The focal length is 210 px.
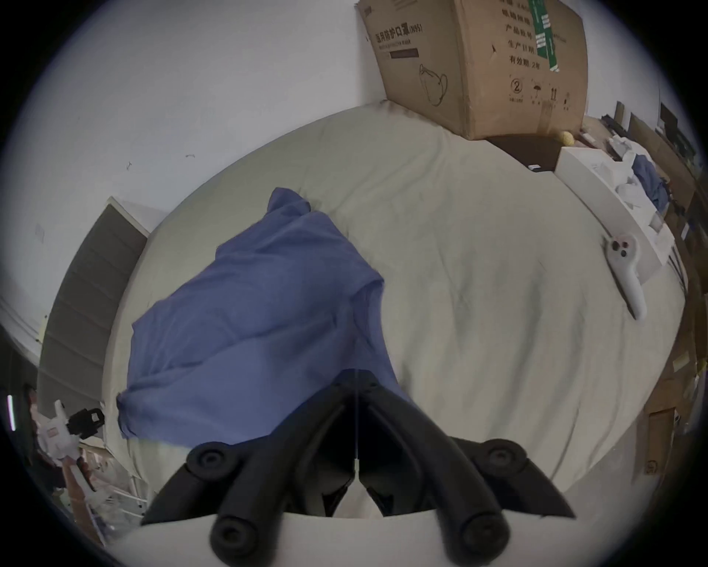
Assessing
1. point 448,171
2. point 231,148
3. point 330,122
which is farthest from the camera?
point 231,148

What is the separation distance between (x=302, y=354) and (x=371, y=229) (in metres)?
0.186

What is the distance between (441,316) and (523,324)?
9.3cm

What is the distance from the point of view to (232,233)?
1.309ft

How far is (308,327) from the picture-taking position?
0.229 m

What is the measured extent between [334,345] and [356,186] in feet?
0.896

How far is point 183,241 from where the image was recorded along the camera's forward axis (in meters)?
0.503

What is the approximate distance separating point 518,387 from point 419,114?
71.8cm

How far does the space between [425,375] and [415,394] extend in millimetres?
20

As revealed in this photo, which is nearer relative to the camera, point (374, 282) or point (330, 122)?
point (374, 282)

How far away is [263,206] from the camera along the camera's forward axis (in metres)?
0.413

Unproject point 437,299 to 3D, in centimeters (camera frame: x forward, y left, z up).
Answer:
(21.2, -8.9, -1.7)

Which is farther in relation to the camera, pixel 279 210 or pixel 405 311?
pixel 279 210

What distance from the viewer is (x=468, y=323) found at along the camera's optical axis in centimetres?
19.0

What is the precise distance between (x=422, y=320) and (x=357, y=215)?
0.186m

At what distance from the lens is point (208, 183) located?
74.0cm

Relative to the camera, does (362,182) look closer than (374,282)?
No

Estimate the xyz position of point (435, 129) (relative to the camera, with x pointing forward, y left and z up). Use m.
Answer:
(0.413, -0.209, 0.394)

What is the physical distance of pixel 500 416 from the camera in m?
0.136

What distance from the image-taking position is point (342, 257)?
0.864 ft

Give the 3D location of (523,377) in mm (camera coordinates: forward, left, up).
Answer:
(145, -163, -90)

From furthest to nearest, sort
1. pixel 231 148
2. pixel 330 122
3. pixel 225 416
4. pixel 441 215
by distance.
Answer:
pixel 231 148 → pixel 330 122 → pixel 441 215 → pixel 225 416

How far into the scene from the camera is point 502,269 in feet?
0.670
